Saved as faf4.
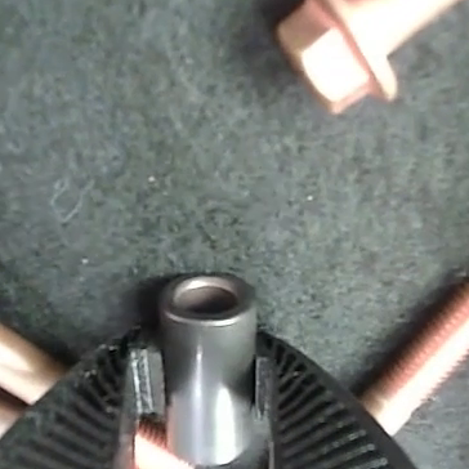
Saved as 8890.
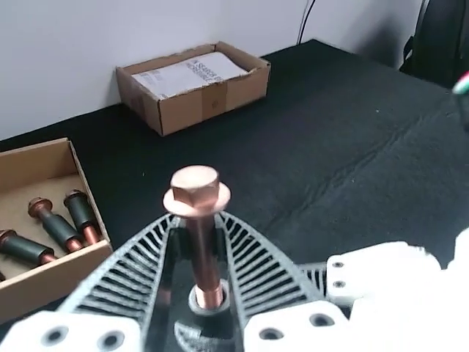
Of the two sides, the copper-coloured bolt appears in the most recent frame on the left.
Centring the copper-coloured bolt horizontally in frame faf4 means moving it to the left.
